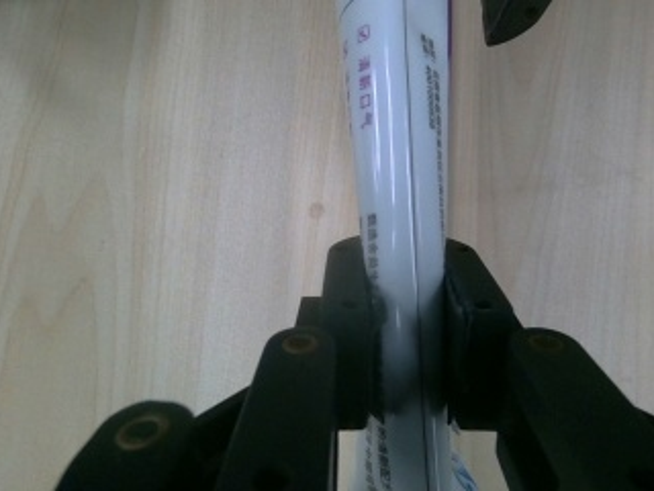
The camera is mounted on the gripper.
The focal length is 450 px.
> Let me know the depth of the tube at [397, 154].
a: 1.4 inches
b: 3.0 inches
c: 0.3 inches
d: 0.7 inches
b
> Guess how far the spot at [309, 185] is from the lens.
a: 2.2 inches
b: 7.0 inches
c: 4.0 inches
b
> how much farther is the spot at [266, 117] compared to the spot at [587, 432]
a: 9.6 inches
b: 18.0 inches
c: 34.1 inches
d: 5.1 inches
d
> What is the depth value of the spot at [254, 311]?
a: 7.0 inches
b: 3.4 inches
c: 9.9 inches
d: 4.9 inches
a
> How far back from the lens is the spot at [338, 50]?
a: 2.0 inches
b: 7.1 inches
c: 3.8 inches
b
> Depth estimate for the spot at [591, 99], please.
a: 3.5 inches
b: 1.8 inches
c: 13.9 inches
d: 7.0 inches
d
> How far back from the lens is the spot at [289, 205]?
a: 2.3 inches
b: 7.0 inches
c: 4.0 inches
b
